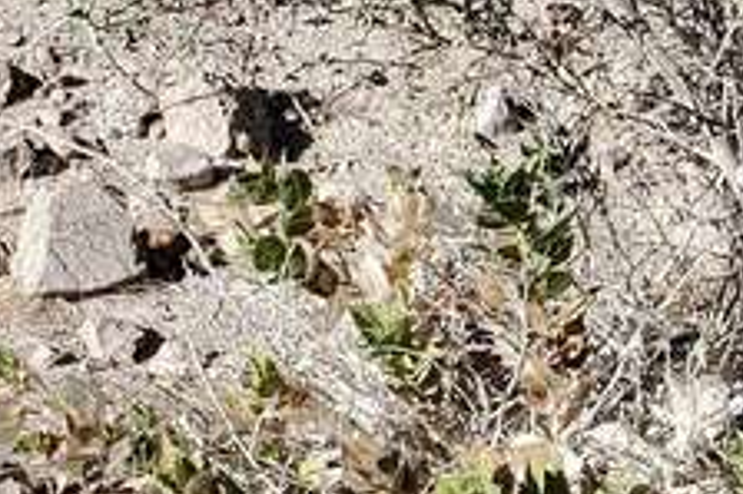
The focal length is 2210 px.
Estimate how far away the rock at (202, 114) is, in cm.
463.3
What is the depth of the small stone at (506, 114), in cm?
455.3
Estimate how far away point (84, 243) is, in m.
4.293
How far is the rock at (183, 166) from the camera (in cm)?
453.5
